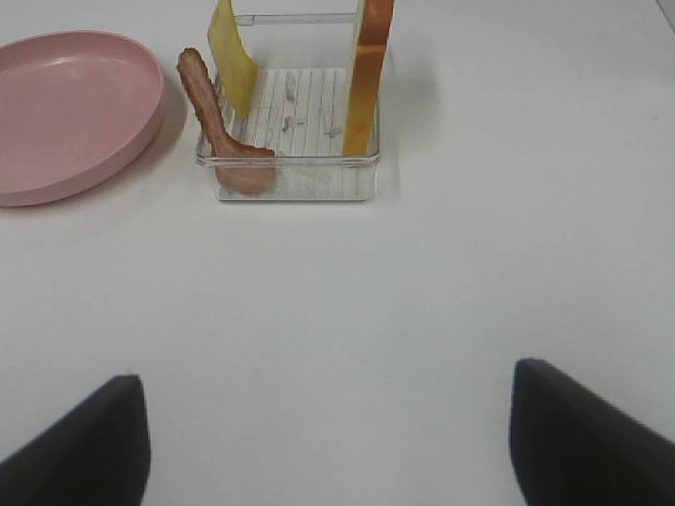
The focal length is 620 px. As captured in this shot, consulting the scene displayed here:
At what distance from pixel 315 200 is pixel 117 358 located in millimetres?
180

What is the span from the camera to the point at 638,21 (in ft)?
1.97

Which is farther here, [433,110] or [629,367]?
[433,110]

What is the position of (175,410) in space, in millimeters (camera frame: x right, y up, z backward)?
(-96, -93, -367)

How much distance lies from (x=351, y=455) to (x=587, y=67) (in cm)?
40.9

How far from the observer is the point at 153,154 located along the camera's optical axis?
511mm

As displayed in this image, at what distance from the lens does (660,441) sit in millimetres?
88

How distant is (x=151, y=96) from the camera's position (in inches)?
21.07

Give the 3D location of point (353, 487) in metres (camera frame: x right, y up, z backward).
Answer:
(0.009, -0.126, -0.336)

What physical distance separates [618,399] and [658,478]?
31.5cm

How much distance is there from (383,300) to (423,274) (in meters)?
0.04

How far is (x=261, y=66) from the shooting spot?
577 millimetres

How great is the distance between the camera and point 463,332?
1.294 feet

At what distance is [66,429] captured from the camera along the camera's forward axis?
9.4 centimetres

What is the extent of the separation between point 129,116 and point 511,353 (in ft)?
1.20

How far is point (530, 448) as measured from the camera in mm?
112

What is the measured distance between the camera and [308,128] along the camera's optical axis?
0.52 metres

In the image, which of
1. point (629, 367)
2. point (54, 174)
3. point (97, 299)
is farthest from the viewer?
point (54, 174)

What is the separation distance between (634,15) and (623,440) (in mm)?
629

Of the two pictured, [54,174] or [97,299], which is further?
[54,174]

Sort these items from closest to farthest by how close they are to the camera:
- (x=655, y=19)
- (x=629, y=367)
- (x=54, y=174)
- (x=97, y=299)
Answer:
(x=629, y=367) < (x=97, y=299) < (x=54, y=174) < (x=655, y=19)

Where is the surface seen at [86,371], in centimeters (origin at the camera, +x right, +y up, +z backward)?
(-15.7, -7.4, -38.6)

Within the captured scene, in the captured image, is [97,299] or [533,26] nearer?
[97,299]
